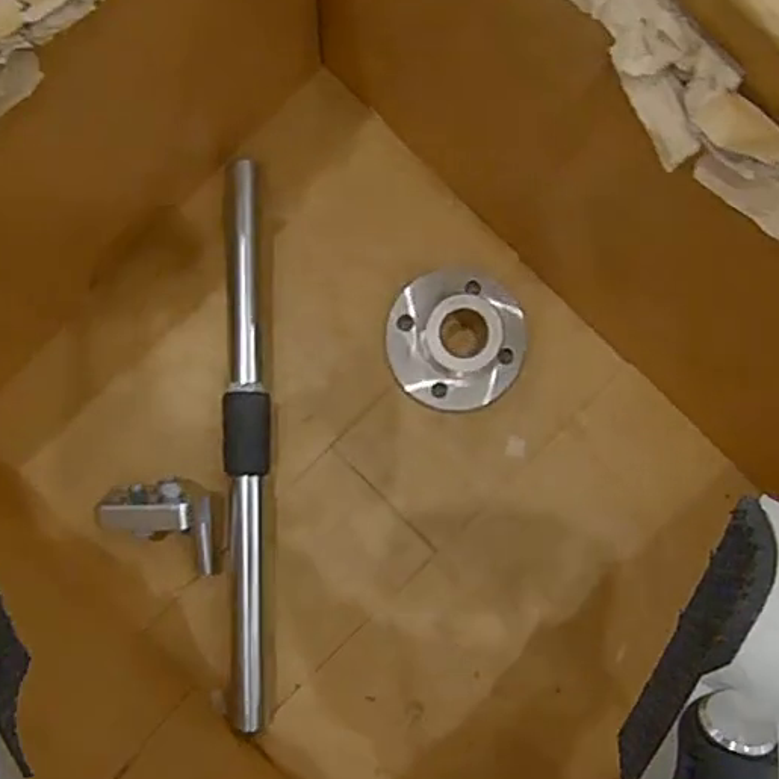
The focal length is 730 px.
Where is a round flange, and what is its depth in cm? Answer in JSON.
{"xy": [457, 339], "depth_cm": 29.6}
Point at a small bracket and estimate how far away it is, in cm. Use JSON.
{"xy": [161, 515], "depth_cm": 28.4}
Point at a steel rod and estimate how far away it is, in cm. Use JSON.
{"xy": [250, 443], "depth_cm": 28.6}
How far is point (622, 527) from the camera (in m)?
0.300
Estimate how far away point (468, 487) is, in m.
0.301
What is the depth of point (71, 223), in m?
0.248
